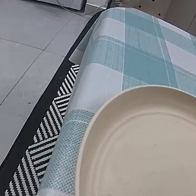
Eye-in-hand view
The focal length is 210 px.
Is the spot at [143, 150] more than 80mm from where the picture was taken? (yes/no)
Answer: yes
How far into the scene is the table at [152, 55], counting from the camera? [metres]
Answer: 0.290m
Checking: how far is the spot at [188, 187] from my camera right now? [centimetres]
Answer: 15.0cm
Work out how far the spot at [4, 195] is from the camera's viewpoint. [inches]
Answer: 19.3in
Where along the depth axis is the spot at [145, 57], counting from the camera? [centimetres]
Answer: 28.0cm
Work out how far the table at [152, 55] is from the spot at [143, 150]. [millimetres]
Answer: 171mm
